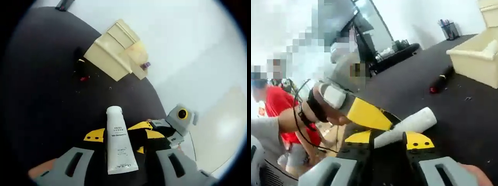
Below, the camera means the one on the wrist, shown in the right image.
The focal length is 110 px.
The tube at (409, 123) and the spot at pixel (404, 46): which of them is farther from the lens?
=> The spot at pixel (404, 46) is the more distant one.
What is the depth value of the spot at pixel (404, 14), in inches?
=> Approximately 40.8 in.
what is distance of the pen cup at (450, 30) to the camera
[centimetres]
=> It's about 45.8 cm away.
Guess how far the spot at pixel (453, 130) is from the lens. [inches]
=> 4.1 in.
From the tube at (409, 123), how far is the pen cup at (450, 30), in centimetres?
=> About 64.9 cm, straight-line.
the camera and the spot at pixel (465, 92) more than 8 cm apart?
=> yep
